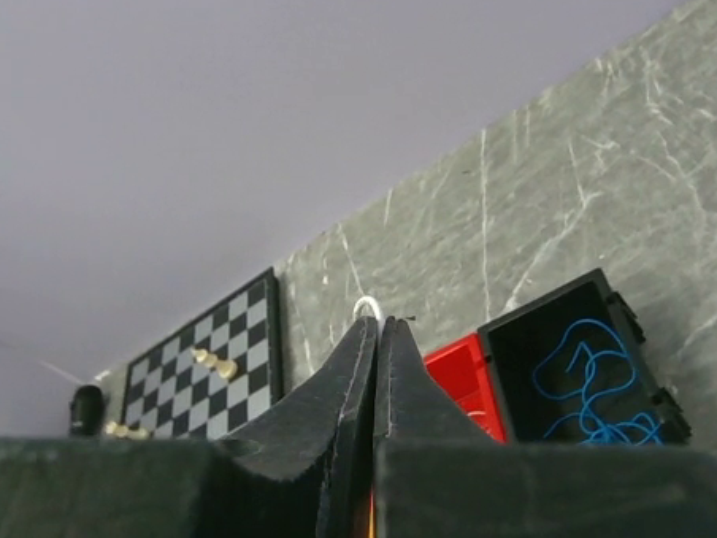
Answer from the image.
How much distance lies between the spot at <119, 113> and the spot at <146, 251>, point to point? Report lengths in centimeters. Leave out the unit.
23.0
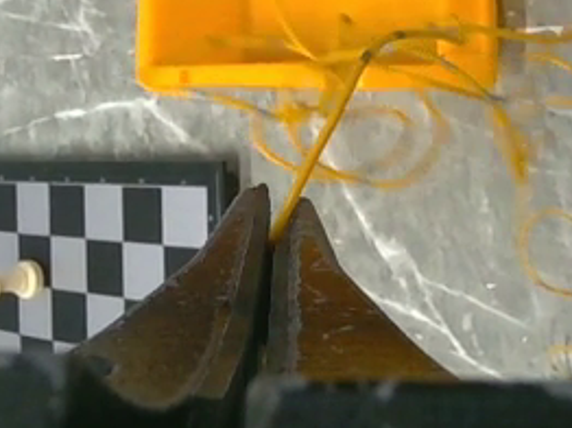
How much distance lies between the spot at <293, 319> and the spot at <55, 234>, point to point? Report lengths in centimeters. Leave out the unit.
52.2
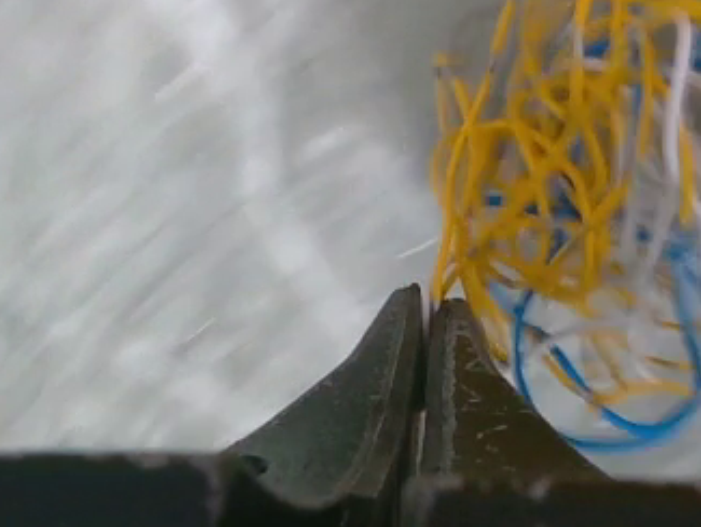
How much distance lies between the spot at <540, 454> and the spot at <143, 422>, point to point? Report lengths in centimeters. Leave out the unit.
15.5
